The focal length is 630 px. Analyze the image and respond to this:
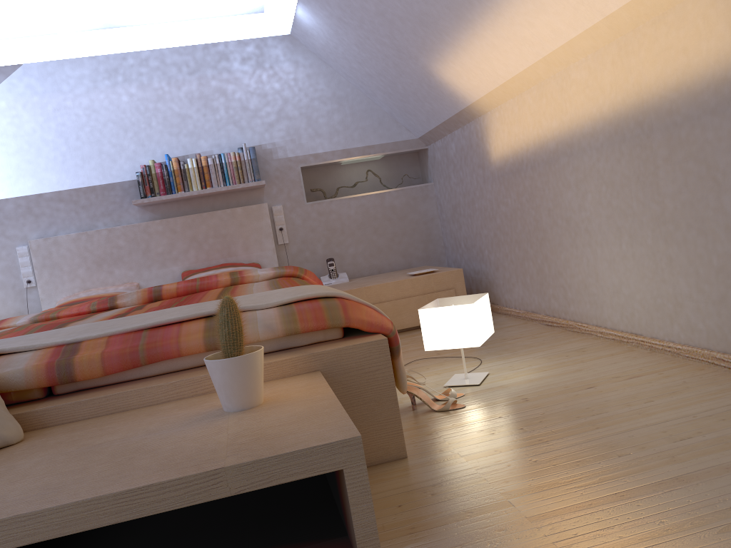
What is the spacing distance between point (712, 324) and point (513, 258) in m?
1.59

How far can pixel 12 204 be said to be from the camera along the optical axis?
4.40 m

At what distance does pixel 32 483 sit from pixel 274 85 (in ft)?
12.9

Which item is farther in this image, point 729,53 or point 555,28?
point 555,28

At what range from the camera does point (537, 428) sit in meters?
1.90

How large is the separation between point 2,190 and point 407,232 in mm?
2911

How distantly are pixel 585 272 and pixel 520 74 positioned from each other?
1.03 metres

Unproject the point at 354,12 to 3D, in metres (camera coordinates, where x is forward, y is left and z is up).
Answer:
(3.71, 0.06, 1.53)

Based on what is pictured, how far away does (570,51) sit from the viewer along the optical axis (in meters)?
2.70

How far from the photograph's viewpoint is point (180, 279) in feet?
14.9

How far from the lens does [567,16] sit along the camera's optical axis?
8.26 ft

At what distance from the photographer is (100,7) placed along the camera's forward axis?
13.4 ft

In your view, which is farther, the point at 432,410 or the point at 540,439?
the point at 432,410

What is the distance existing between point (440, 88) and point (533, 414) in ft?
7.96

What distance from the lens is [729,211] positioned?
2044 mm

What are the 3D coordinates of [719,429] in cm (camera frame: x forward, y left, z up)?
(166, -93, -41)

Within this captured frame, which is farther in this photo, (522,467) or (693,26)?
(693,26)

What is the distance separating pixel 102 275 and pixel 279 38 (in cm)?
215

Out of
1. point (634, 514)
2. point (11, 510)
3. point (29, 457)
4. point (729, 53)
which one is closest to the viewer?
point (11, 510)

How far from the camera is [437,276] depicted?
4.03 meters

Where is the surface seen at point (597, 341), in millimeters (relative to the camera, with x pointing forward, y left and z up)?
(2868, -1053, -306)

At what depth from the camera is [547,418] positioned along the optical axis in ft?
6.48

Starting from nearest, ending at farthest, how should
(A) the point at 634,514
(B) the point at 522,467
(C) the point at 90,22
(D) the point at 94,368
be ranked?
(A) the point at 634,514 < (B) the point at 522,467 < (D) the point at 94,368 < (C) the point at 90,22
